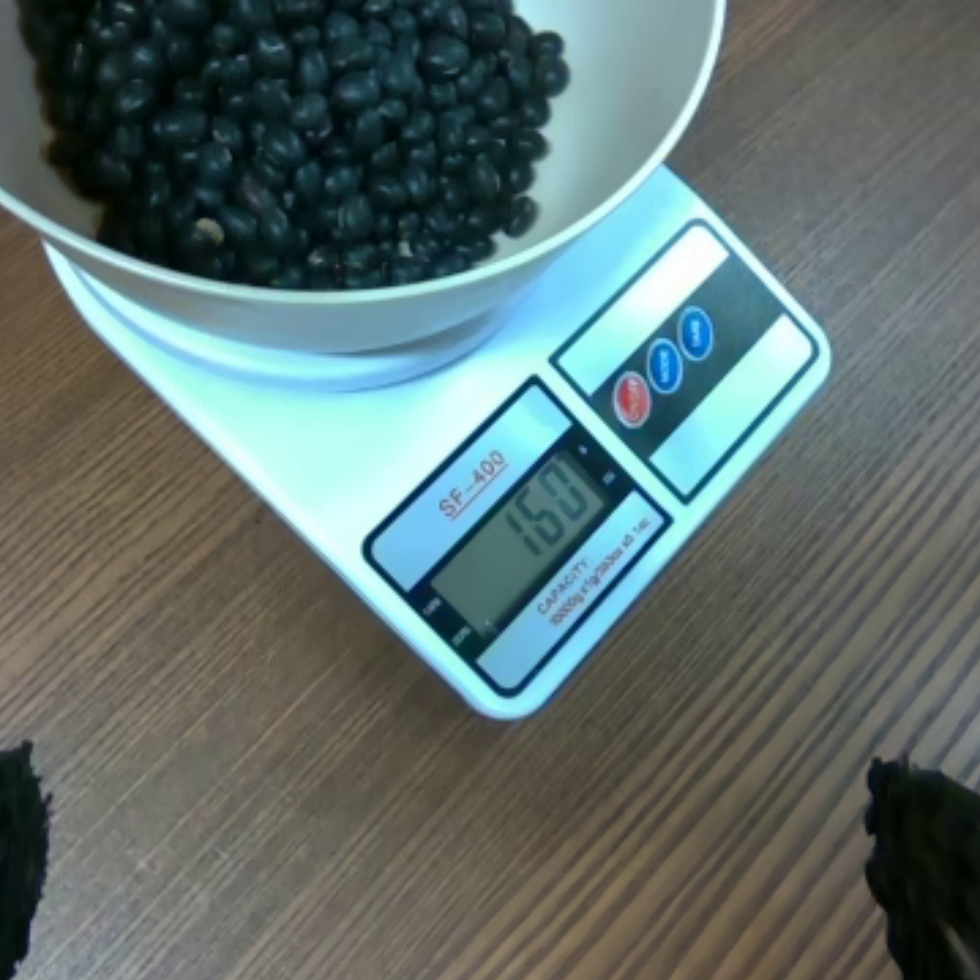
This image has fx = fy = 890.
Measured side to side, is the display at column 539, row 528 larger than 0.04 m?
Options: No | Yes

No

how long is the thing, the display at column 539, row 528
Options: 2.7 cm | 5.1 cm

5.1 cm

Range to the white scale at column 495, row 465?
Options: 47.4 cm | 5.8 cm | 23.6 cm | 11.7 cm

23.6 cm

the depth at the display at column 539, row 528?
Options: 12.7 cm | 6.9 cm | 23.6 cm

23.6 cm

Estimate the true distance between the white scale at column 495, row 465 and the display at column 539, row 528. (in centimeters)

2.0 cm

